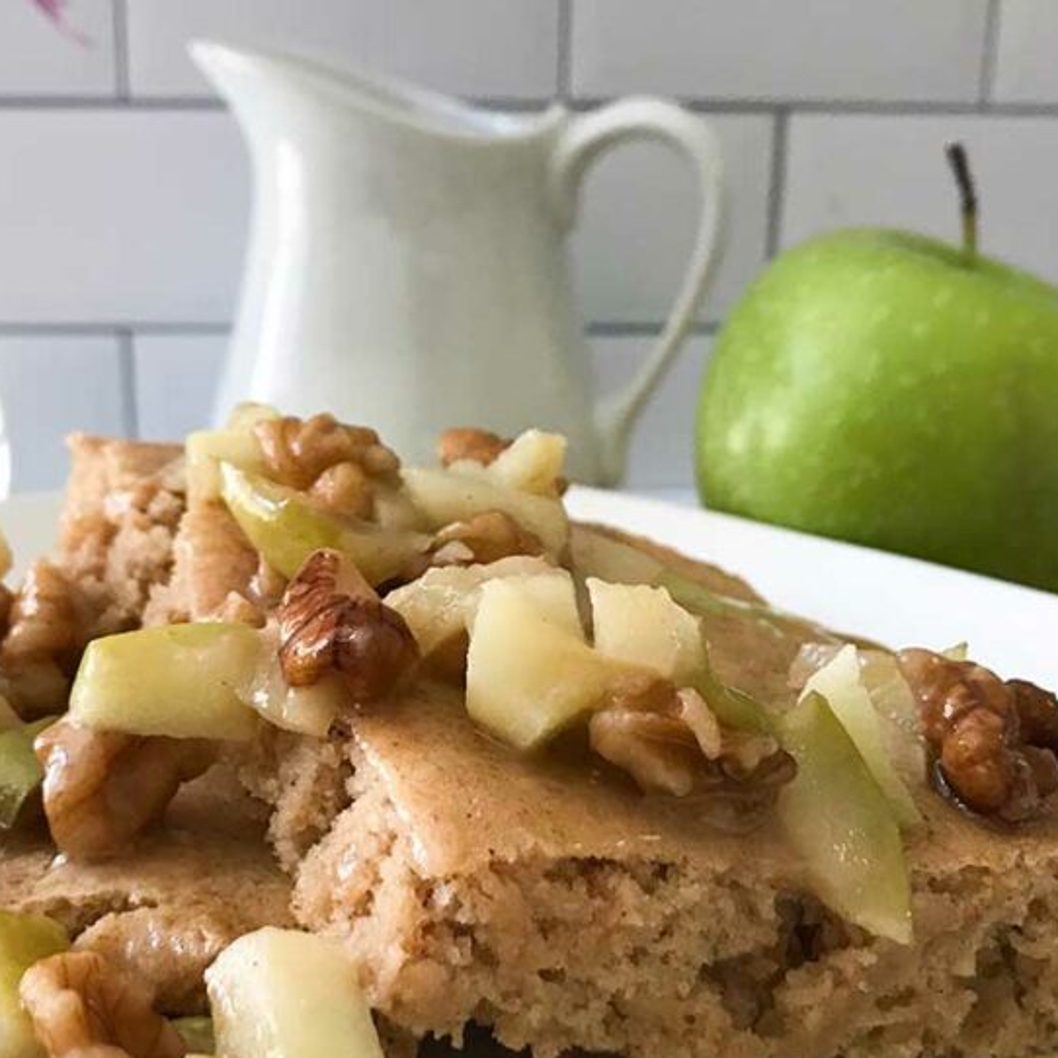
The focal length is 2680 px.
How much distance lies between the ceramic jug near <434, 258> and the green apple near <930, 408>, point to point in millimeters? about 85 mm
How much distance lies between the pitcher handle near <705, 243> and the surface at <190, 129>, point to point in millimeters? about 98 mm
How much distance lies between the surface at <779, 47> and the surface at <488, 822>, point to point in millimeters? about 235 mm
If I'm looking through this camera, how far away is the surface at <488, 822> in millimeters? about 291 mm
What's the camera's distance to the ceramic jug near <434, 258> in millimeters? about 440 mm
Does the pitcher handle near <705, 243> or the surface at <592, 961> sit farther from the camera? the pitcher handle near <705, 243>
